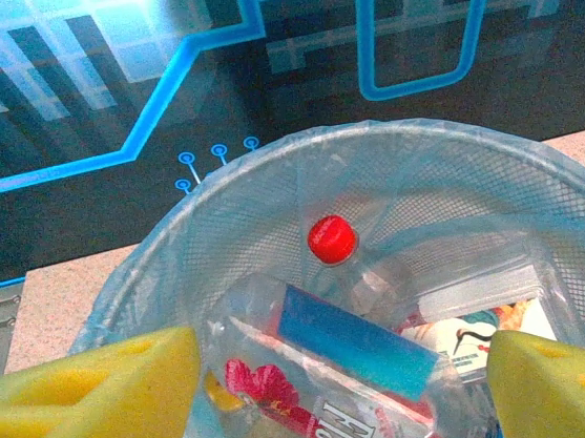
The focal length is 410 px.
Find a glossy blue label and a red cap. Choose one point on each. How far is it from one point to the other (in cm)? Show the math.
Glossy blue label: pixel (352, 341), depth ≈ 18.7 cm
Red cap: pixel (333, 238), depth ≈ 26.3 cm
Gap across the image ≈ 4.1 cm
Depth gap = 26.3 − 18.7 = 7.6 cm
Distance = √(gap across the image² + depth gap²) = √(4.1² + 7.6²) = 8.6 cm
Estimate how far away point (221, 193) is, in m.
0.222
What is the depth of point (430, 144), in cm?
23.1
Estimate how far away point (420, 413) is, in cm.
17.6
